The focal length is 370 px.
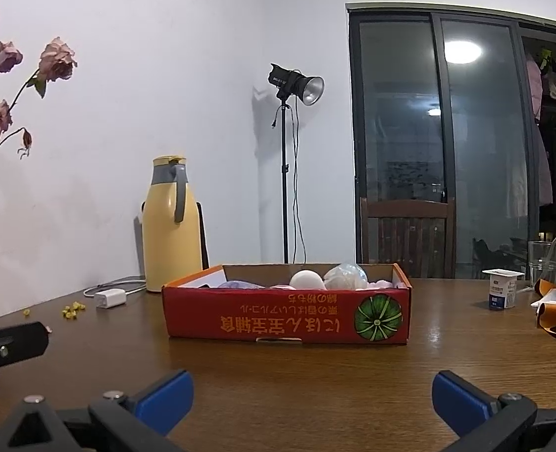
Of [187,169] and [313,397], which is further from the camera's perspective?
[187,169]

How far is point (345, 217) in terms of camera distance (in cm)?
219.2

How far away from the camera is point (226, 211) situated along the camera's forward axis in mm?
1876

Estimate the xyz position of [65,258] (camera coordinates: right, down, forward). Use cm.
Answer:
(-56.5, 6.2, 85.6)

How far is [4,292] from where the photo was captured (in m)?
0.65

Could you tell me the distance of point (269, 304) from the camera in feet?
1.46

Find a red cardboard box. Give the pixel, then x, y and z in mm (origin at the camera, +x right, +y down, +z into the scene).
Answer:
[285,319], at (8, 114, 440)

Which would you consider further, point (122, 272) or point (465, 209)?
point (465, 209)

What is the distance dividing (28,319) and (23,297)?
0.15 metres

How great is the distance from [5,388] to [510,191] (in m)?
2.50

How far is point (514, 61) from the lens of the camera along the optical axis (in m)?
1.93

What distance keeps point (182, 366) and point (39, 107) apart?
778 mm

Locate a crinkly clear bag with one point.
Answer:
[346, 276]

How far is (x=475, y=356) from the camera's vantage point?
35.3cm

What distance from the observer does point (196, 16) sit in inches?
58.91

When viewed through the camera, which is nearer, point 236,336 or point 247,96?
point 236,336

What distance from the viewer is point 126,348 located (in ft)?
1.44

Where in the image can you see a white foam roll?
(305, 279)

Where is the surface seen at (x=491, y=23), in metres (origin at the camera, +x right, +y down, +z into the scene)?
(1.380, -1.473, 1.933)

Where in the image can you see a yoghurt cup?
(501, 290)

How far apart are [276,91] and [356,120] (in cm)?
53.9
